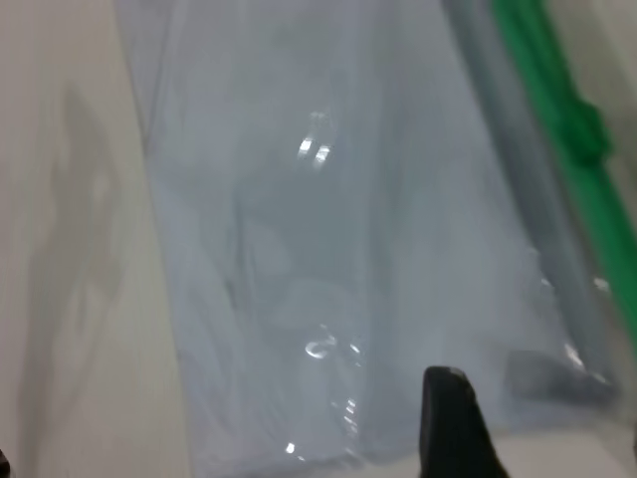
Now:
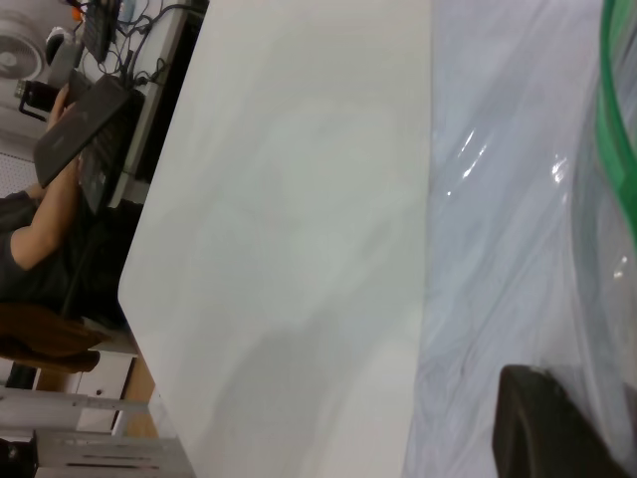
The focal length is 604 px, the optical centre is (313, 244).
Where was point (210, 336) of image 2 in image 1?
[35, 387]
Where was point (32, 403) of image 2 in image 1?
out of view
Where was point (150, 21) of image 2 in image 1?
out of view
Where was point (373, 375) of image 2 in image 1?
[150, 358]
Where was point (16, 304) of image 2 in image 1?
out of view
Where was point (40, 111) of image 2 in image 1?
out of view
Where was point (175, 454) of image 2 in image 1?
out of view
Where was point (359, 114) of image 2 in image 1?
[91, 124]
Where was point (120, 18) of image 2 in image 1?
out of view
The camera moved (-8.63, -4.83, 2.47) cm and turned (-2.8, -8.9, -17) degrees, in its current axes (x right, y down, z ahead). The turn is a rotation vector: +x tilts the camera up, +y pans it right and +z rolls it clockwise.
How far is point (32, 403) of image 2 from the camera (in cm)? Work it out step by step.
Same point in image 1: out of view, so can't triangulate
Estimated depth ~ 147.1 cm
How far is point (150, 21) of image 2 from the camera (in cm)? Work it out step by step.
Same point in image 1: out of view, so can't triangulate
Estimated depth ~ 128.0 cm
